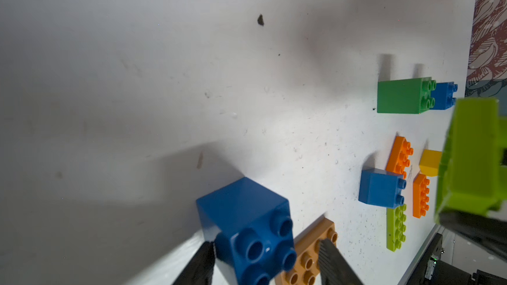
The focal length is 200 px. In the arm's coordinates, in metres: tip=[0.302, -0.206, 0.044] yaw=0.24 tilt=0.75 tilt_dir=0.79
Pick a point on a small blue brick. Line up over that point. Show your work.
Small blue brick: pixel (243, 208)
Going straight down, the gripper lands at: (265, 248)
Offset right in the image ~ -0.010 m
Offset up in the image ~ 0.021 m
Image right, in the arm's axes = (cos(yaw), sin(yaw)) = (cos(0.24), sin(0.24)) = (0.971, 0.238)
Image up, in the arm's axes = (-sin(yaw), cos(yaw)) = (-0.238, 0.971)
Move = offset right * image right + offset up * image up = -0.010 * (0.971, 0.238) + 0.021 * (-0.238, 0.971) = (-0.015, 0.018) m
Goal = tip + move = (0.302, -0.206) + (-0.015, 0.018) = (0.287, -0.188) m
Length of the move = sqrt((-0.015)**2 + 0.018**2) = 0.023 m
Lined up to begin with (within 0.02 m)? 0.023 >= 0.02, so no
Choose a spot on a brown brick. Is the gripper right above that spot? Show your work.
Brown brick: pixel (304, 266)
Going straight down, the gripper lands at: (265, 248)
Offset right in the image ~ 0.051 m
Offset up in the image ~ -0.043 m
Image right, in the arm's axes = (cos(yaw), sin(yaw)) = (cos(0.24), sin(0.24)) = (0.971, 0.238)
Image up, in the arm's axes = (-sin(yaw), cos(yaw)) = (-0.238, 0.971)
Move = offset right * image right + offset up * image up = 0.051 * (0.971, 0.238) + (-0.043) * (-0.238, 0.971) = (0.060, -0.030) m
Goal = tip + move = (0.302, -0.206) + (0.060, -0.030) = (0.362, -0.236) m
Length of the move = sqrt(0.060**2 + (-0.030)**2) = 0.067 m
Lined up (within 0.02 m)? 0.067 >= 0.02, so no
